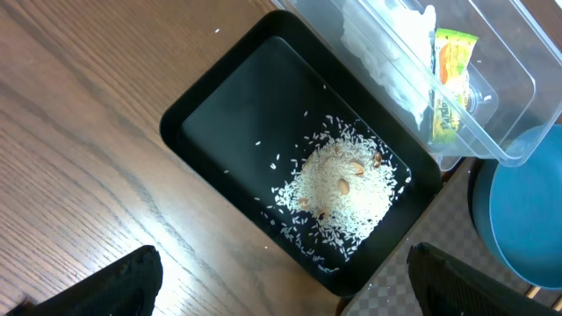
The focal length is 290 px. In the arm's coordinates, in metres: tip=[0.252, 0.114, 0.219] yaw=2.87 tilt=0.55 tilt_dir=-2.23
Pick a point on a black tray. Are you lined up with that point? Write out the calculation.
Black tray: at (279, 78)
Spot straight below the gripper: (236, 198)
Offset right in the picture ≈ 0.047 m
Offset up in the picture ≈ 0.138 m
Picture right, in the arm's axes = (cos(yaw), sin(yaw)) = (cos(2.87), sin(2.87)) = (-0.963, 0.268)
Picture up, in the arm's axes = (-sin(yaw), cos(yaw)) = (-0.268, -0.963)
Move = offset right × picture right + offset up × picture up = 0.047 × (-0.963, 0.268) + 0.138 × (-0.268, -0.963) = (-0.082, -0.120) m
Goal = tip + move = (0.252, 0.114) + (-0.082, -0.120) = (0.170, -0.006) m
Distance to move = √((-0.082)² + (-0.120)²) = 0.145 m
Lined up (within 0.02 m)? 0.145 ≥ 0.02, so no
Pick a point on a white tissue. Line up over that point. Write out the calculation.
White tissue: at (392, 69)
Spot straight below the gripper: (236, 198)
Offset right in the picture ≈ 0.162 m
Offset up in the picture ≈ 0.142 m
Picture right, in the arm's axes = (cos(yaw), sin(yaw)) = (cos(2.87), sin(2.87)) = (-0.963, 0.268)
Picture up, in the arm's axes = (-sin(yaw), cos(yaw)) = (-0.268, -0.963)
Move = offset right × picture right + offset up × picture up = 0.162 × (-0.963, 0.268) + 0.142 × (-0.268, -0.963) = (-0.194, -0.093) m
Goal = tip + move = (0.252, 0.114) + (-0.194, -0.093) = (0.058, 0.021) m
Distance to move = √((-0.194)² + (-0.093)²) = 0.215 m
Already lined up (within 0.02 m)? 0.215 ≥ 0.02, so no
